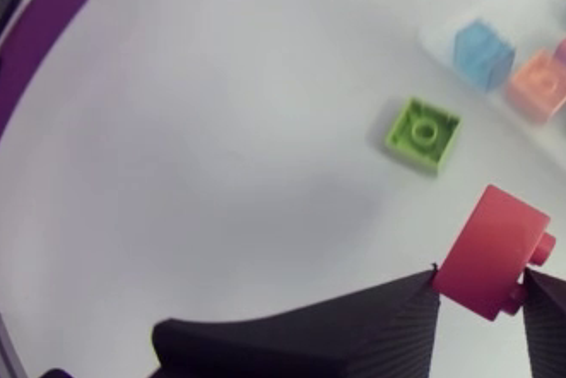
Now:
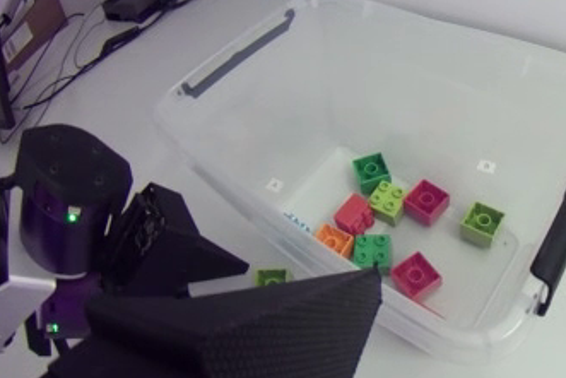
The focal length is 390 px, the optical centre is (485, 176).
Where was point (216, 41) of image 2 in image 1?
out of view
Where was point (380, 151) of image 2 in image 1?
out of view
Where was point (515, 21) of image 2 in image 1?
out of view
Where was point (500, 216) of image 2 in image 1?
out of view
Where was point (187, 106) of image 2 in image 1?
out of view
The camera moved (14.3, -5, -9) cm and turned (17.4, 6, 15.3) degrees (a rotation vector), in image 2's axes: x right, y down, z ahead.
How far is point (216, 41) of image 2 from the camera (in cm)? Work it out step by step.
Same point in image 1: out of view, so can't triangulate
Depth by eye ≈ 53.2 cm
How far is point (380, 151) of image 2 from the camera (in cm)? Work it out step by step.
Same point in image 1: out of view, so can't triangulate
Depth by eye ≈ 38.7 cm
